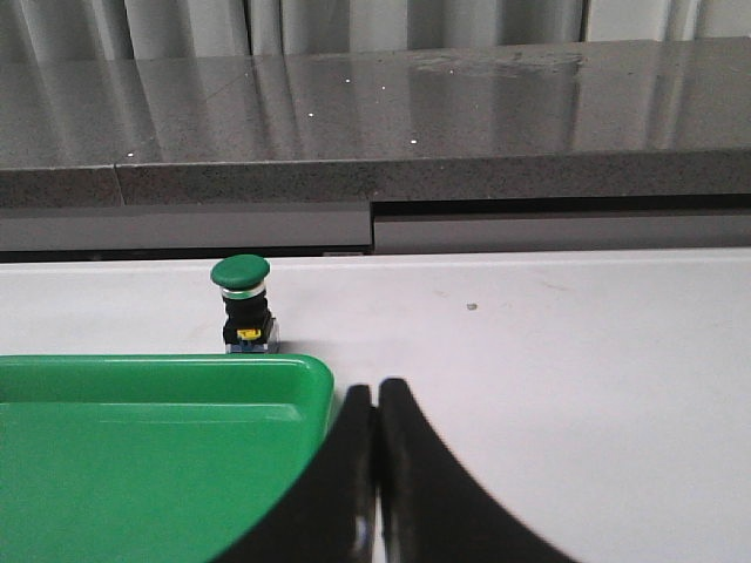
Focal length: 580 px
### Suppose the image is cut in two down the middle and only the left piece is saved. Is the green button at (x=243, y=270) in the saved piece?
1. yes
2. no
1. yes

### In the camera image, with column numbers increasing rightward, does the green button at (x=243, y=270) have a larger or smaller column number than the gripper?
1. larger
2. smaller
2. smaller

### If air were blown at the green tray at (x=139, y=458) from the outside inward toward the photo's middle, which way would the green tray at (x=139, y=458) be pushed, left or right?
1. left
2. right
2. right

